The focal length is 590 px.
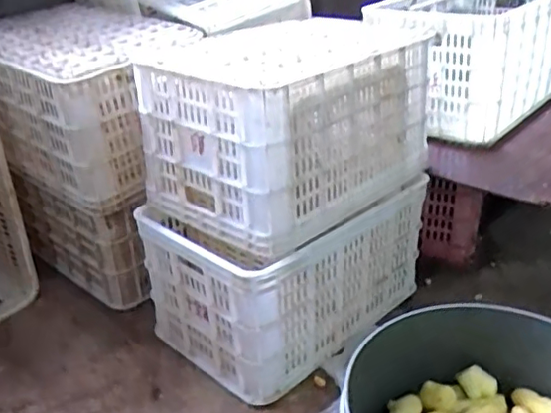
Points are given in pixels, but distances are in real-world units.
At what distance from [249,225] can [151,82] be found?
0.318m

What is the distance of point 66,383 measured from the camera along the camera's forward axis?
1.135 m

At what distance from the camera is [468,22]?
1275mm

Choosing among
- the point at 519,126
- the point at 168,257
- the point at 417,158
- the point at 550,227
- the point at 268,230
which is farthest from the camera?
the point at 550,227

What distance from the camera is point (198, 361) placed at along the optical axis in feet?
3.794

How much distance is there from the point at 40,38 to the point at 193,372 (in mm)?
779

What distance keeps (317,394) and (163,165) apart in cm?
50.8

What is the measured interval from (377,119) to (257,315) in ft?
1.410

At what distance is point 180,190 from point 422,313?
0.542m

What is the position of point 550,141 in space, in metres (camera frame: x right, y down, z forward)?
(0.639, -0.151, 1.355)

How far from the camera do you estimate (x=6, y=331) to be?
4.274 feet

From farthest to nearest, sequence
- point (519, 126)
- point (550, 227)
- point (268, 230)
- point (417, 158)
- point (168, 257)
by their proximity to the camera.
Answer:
1. point (550, 227)
2. point (519, 126)
3. point (417, 158)
4. point (168, 257)
5. point (268, 230)

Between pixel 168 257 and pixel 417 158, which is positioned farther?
pixel 417 158

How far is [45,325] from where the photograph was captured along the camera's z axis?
1307 millimetres

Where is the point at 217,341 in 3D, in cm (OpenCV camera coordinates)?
(-10.7, 24.9, 109.1)

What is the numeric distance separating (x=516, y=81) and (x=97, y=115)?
3.066 ft

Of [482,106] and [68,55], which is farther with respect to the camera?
[482,106]

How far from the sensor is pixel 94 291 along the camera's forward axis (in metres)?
1.358

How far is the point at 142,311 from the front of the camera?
130.1 cm

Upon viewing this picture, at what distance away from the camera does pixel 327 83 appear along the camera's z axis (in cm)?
94.4

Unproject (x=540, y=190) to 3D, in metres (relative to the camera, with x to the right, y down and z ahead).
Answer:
(0.521, -0.032, 1.146)

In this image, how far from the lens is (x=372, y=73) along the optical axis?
3.424 ft

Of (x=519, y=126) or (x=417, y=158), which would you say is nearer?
(x=417, y=158)
